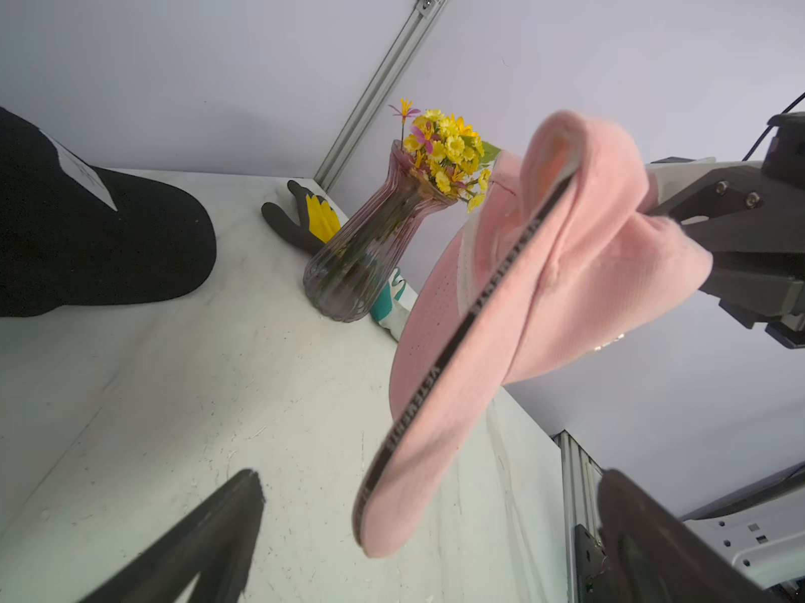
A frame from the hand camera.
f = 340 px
Determine, in the wrist camera frame, whether the TCP must shift up or down to point straight at the white tag. Tell me briefly. Up, in its own frame.
So is the vase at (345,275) left of the fingers, or right of them? Tell me briefly. left
Estimate depth: the white tag. Answer in a sentence. The white tag sits about 0.268 metres away.
By how much, and which way, is the white tag off to the side of the gripper? Tell me briefly. 0.278 metres left to line up with the white tag.
What's the along-axis gap between the gripper tips and the vase? Tell me briefly. About 0.336 metres, forward only.
